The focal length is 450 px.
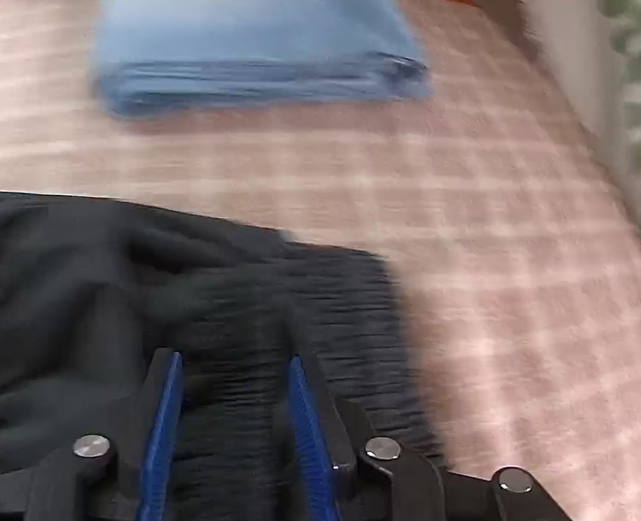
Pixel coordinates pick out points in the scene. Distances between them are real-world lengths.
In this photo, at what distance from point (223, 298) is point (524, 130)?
302 mm

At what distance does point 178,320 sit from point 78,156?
13.7cm

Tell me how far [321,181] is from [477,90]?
0.198 m

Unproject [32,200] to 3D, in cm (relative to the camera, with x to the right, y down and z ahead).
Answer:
(-13.8, -2.8, 18.5)

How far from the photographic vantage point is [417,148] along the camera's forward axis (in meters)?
0.303

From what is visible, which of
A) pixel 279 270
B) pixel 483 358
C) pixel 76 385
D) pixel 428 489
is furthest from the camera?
pixel 483 358

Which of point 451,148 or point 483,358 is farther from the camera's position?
point 451,148

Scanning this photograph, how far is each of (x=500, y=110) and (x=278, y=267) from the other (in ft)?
0.888

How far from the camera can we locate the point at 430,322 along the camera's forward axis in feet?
0.772

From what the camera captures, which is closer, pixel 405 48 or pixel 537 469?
pixel 537 469

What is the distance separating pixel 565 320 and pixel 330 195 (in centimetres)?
17.1

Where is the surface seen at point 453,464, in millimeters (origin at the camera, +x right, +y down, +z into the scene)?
(69, 98, 200)

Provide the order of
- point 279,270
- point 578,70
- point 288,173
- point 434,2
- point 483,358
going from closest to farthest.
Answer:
point 279,270, point 483,358, point 288,173, point 578,70, point 434,2

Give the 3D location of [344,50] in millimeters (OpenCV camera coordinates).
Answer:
(22, -144, 290)

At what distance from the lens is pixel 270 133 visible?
280 mm

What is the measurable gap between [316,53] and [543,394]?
257 mm

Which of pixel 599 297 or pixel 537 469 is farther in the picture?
pixel 599 297

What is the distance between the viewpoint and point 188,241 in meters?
0.194

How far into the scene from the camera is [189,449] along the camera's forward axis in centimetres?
15.6

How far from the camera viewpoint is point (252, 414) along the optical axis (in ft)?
0.554

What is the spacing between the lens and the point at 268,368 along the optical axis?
17.9 centimetres

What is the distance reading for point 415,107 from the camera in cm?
32.8

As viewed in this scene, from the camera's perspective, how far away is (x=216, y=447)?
159 mm
